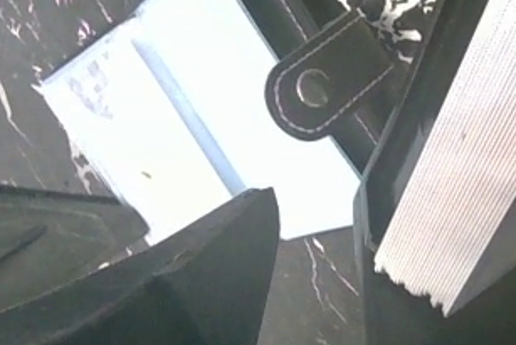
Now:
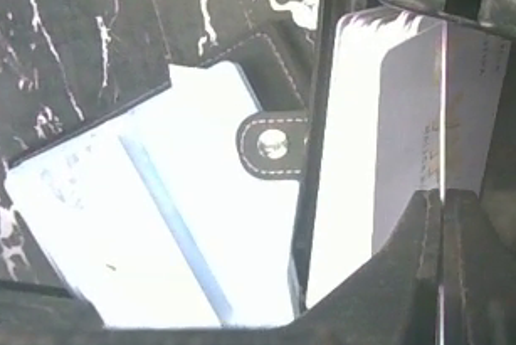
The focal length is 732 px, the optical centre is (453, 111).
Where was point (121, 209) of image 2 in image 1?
[155, 118]
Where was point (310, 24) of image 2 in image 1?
out of view
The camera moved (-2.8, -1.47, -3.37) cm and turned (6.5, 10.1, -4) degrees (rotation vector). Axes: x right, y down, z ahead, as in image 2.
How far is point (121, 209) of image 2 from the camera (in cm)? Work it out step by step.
Same point in image 1: (155, 118)
Lens distortion: small
With the camera's turn undone = (155, 118) rotated by (-6.5, -10.1, 4) degrees = (-14, 178)
Parallax in x = -14 - 121 = -135 px
Pixels from centre = -14 - 453 = -467 px
Depth = (focal length × move right - pixels from centre × move ahead) / parallax = (732 × (-2.8) - (-467) × (-3.37)) / (-135) = (-2049.6 - 1573.79) / (-135) = -3623.39 / (-135) = 26.8 cm
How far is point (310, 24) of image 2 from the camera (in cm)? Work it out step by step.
Same point in image 1: out of view, so can't triangulate
Depth by eye ≈ 23.8 cm
